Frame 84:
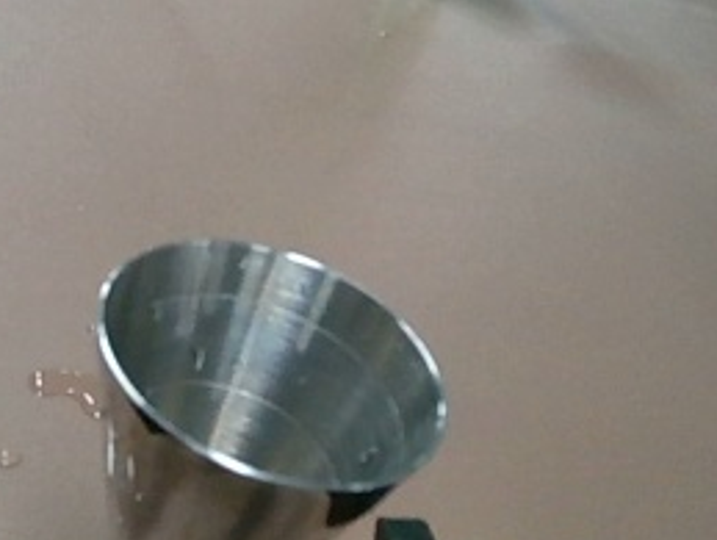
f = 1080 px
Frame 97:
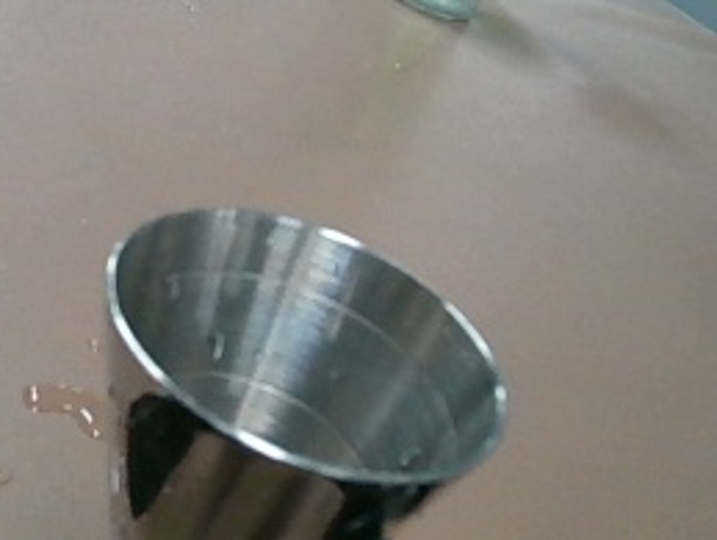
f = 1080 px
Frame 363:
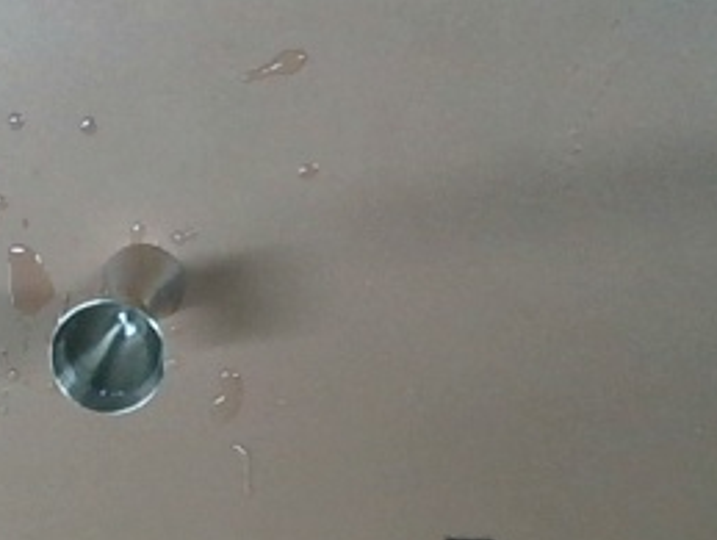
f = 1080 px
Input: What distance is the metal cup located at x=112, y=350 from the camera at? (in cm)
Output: 43.2 centimeters
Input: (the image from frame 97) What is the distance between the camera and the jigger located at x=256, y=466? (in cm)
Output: 10.7 centimeters
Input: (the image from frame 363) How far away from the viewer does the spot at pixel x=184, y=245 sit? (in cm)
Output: 53.7 centimeters
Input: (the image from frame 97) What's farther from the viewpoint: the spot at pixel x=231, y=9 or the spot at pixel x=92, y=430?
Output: the spot at pixel x=231, y=9
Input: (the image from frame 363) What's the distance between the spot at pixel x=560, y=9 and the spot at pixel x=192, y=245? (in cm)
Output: 21.2 centimeters
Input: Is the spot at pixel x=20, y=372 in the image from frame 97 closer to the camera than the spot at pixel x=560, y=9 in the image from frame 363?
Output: yes
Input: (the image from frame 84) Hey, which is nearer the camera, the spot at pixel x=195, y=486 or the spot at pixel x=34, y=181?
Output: the spot at pixel x=195, y=486
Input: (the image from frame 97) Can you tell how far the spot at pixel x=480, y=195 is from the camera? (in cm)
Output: 50.1 centimeters
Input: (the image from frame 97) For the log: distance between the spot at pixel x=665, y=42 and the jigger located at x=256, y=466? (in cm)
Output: 89.8 centimeters
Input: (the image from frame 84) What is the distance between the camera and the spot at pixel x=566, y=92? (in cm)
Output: 65.7 centimeters
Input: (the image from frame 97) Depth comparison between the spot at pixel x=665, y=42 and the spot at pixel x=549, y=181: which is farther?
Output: the spot at pixel x=665, y=42
